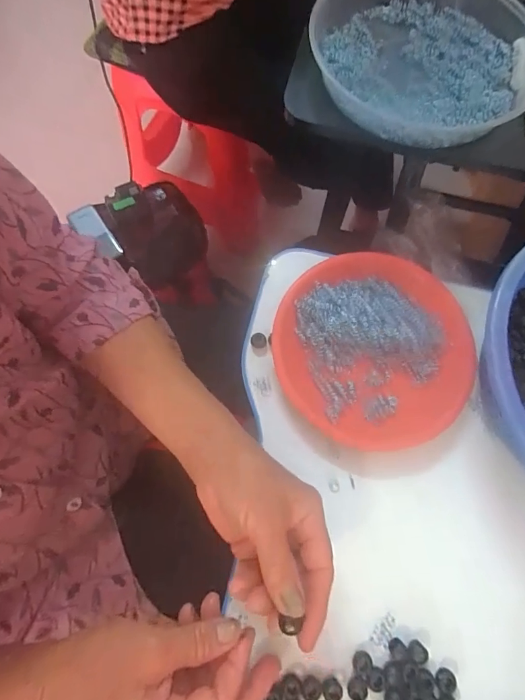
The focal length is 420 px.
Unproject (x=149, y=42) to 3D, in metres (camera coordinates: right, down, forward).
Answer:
(-0.179, -0.491, 0.628)

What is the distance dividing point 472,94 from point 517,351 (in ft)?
0.850

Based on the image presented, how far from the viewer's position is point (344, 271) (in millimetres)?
438

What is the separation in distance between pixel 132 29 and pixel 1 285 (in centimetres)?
56.6

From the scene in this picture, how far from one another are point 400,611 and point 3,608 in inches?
12.99

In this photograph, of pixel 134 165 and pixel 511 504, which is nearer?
pixel 511 504

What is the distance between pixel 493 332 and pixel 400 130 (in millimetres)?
202

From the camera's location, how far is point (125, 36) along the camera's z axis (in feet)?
2.100

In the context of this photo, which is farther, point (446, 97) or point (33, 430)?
point (446, 97)

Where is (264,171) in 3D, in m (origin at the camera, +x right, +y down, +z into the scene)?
(0.006, -0.442, 0.987)

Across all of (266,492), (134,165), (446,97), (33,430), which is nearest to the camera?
(266,492)

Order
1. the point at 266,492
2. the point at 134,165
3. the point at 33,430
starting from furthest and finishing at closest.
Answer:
the point at 134,165 → the point at 33,430 → the point at 266,492

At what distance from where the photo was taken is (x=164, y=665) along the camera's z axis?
0.306 m

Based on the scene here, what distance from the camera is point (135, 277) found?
1.345 feet

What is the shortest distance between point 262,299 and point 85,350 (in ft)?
0.596

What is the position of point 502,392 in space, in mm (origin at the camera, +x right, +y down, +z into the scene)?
(199, 32, 344)

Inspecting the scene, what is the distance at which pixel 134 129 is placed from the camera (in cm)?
88.6

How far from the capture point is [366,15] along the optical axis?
0.428 m

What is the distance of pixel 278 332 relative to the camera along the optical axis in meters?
0.405

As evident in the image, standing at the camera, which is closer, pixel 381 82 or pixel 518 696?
pixel 518 696

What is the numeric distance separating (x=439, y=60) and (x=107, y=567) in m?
0.601

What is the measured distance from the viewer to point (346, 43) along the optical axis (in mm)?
406

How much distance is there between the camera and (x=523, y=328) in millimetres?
377
